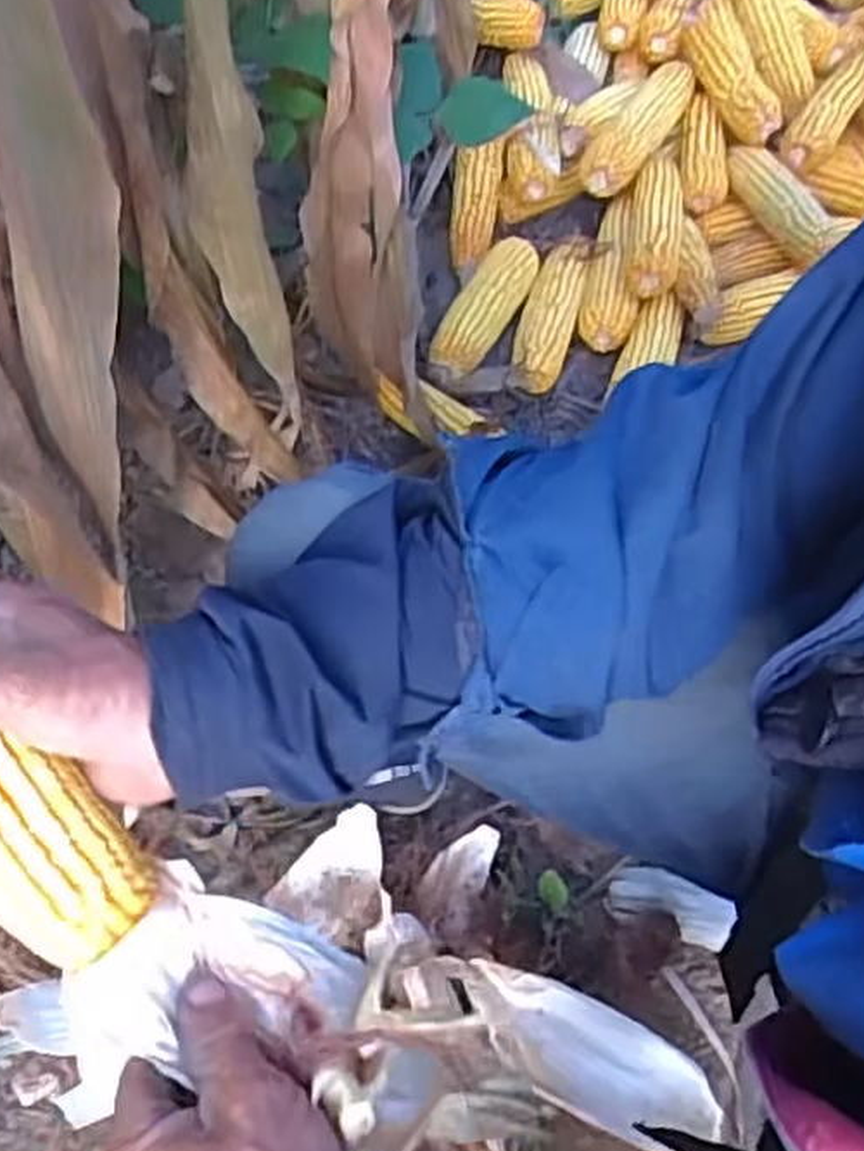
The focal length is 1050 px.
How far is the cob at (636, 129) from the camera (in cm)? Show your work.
Edges: (689, 66), (586, 191)
Physical size ≈ 18.2 cm
Size in the image = √((689 − 586)² + (191 − 66)²) = 162 px
Depth = focal length × physical size / size in the image = 1050 × 18.2 / 162 = 118.0 cm
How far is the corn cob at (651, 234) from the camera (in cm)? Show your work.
Edges: (661, 150), (649, 298)
Physical size ≈ 15.8 cm
Size in the image = √((661 − 649)² + (298 − 150)²) = 148 px
Depth = focal length × physical size / size in the image = 1050 × 15.8 / 148 = 112.1 cm
